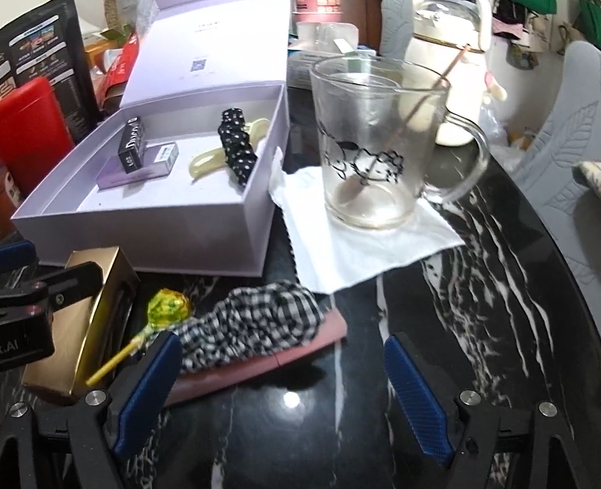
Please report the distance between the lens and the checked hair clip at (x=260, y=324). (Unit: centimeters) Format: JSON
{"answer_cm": 12.5}
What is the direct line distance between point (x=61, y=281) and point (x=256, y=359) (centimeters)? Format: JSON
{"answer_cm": 10.7}
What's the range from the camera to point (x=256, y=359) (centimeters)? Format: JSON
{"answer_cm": 14.0}
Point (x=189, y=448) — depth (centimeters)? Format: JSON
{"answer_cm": 11.7}
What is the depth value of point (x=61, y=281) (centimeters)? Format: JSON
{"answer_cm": 11.3}
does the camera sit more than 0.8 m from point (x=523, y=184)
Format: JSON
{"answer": false}
